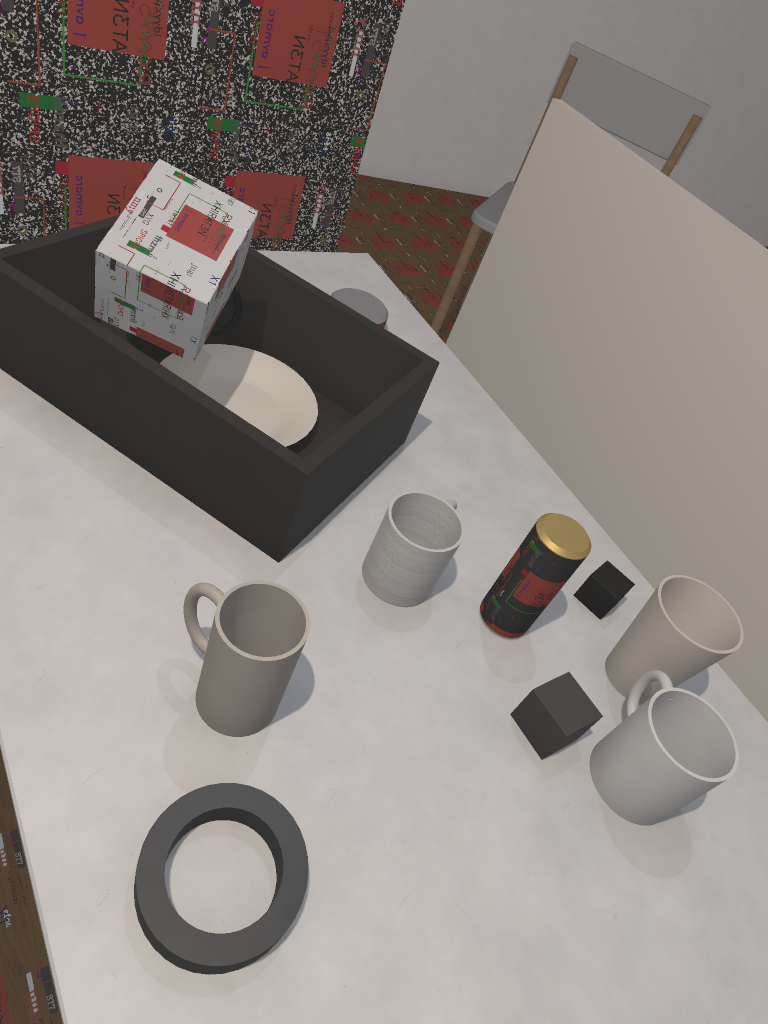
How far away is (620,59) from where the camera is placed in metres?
3.075

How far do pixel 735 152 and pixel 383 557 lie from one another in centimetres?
403.0

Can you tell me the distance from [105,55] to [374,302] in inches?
17.57

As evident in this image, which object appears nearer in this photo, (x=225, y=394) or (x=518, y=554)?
(x=518, y=554)

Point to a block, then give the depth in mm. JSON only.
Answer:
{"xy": [555, 715], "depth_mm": 588}

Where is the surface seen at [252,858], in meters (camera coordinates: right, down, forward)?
(-0.091, 0.240, 0.485)

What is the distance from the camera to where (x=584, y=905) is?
21.04 inches

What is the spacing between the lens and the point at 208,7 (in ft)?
2.912

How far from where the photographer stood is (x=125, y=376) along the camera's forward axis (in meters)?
0.634

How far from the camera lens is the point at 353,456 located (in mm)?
680

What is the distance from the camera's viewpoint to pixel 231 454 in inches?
24.35

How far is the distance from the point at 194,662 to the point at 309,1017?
0.849ft

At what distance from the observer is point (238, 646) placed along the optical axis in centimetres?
56.0

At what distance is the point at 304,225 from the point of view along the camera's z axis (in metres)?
1.193

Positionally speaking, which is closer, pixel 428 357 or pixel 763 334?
pixel 428 357

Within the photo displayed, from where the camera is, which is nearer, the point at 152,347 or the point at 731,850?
the point at 731,850

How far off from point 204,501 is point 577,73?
1918mm

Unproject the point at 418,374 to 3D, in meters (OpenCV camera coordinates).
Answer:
(0.036, -0.145, 0.740)
